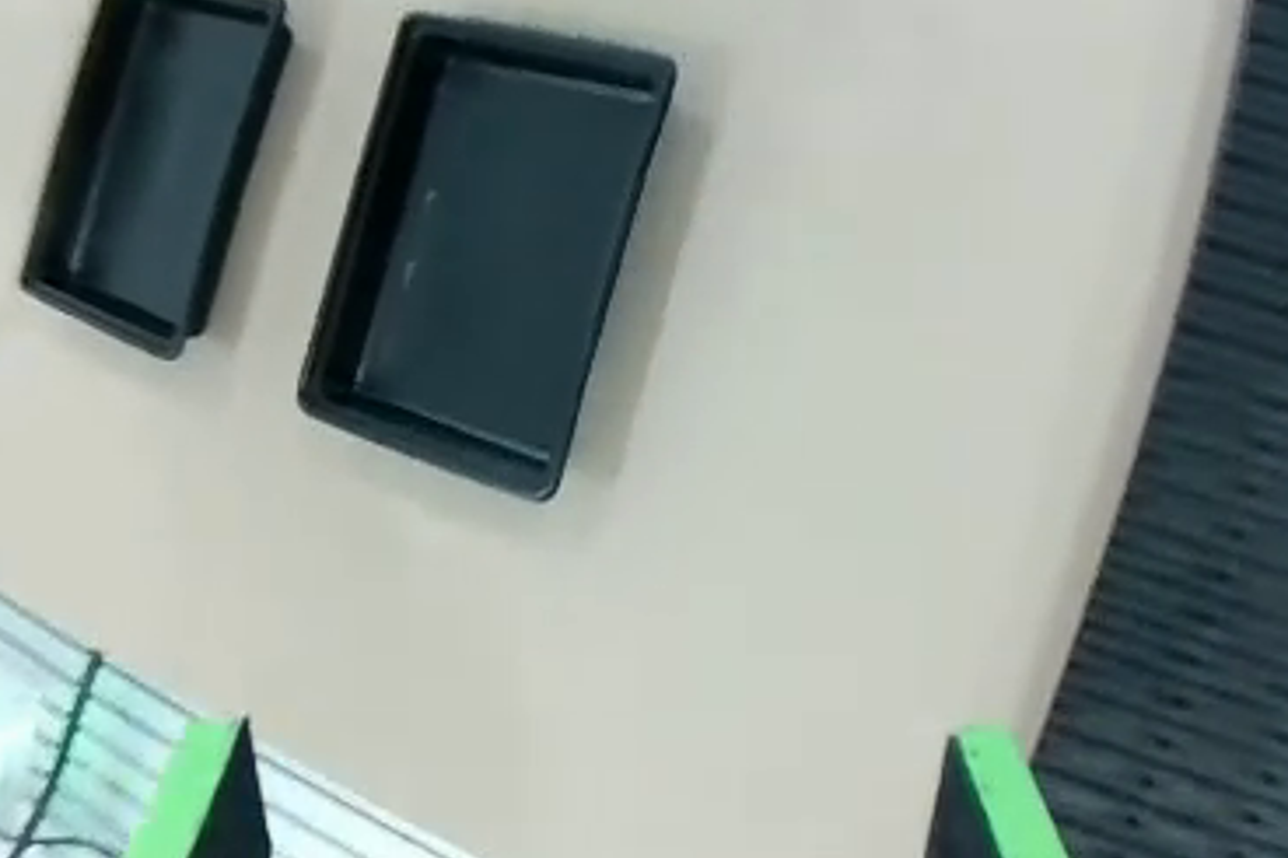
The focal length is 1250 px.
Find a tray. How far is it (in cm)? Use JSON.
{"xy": [512, 138], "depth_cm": 54.9}
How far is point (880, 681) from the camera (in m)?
0.474
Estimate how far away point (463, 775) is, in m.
0.560
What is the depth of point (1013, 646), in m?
0.451
